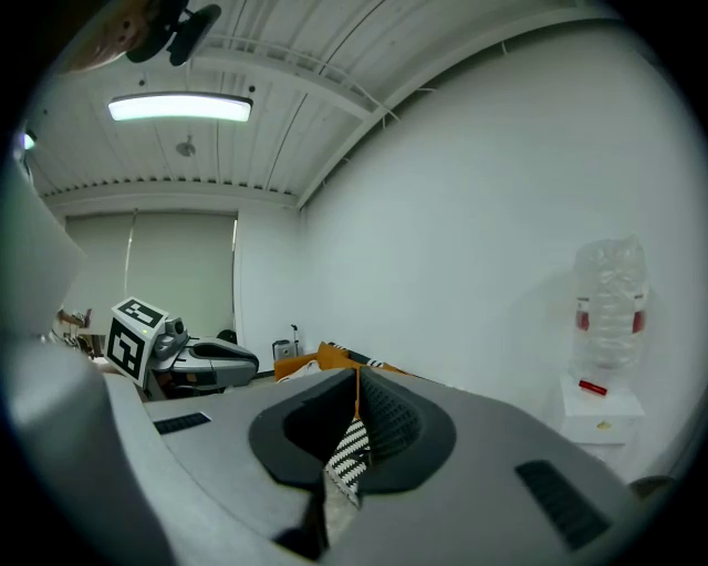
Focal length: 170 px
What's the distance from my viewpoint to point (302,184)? About 8.2 feet.
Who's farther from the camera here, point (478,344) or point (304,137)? Point (304,137).
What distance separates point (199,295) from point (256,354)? About 4.3 feet.
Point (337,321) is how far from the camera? About 6.1 feet.
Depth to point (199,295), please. About 6.9 feet.
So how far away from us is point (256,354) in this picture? About 7.5 feet.
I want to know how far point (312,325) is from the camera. About 7.8 feet.
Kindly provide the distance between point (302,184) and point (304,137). About 3.2 feet.
